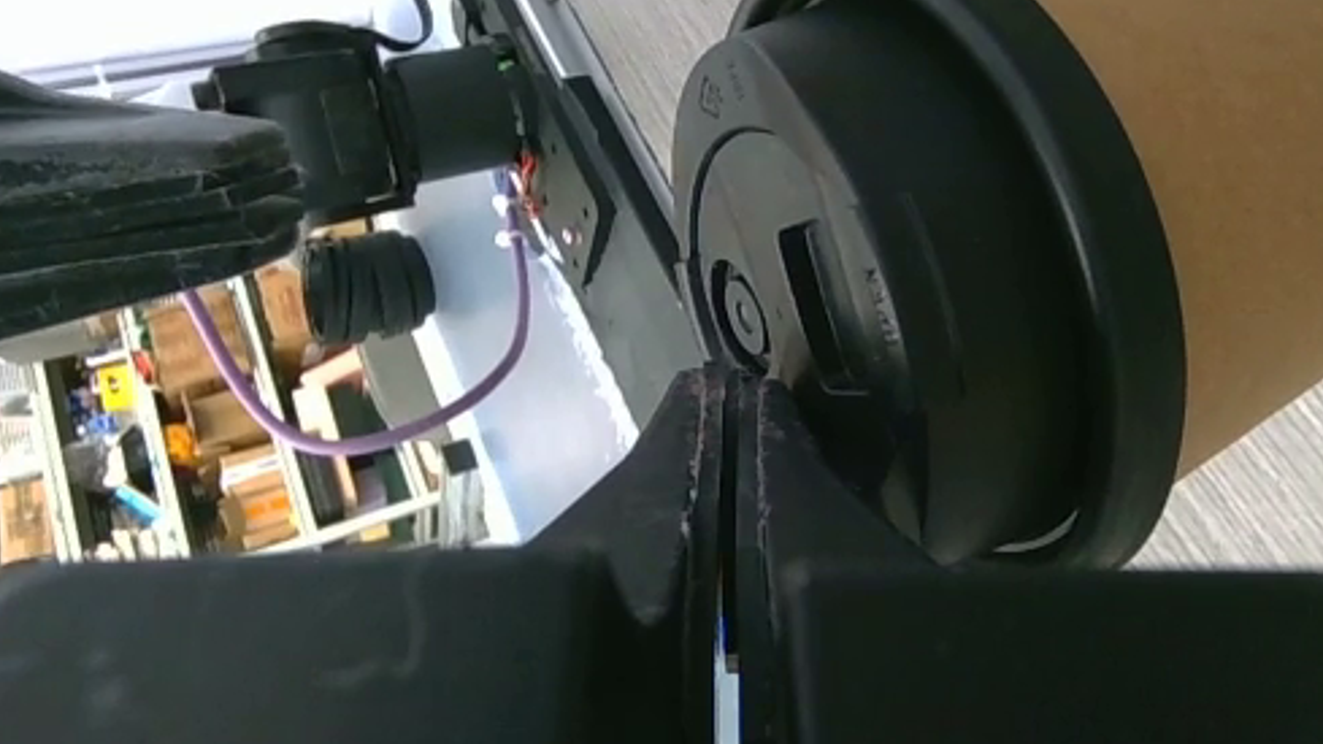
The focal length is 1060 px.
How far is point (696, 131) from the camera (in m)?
0.144
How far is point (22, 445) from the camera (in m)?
3.549
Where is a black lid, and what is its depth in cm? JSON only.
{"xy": [921, 228], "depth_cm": 10.3}
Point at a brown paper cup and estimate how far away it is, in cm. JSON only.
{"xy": [1310, 114], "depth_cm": 12.3}
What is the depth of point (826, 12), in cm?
12.6
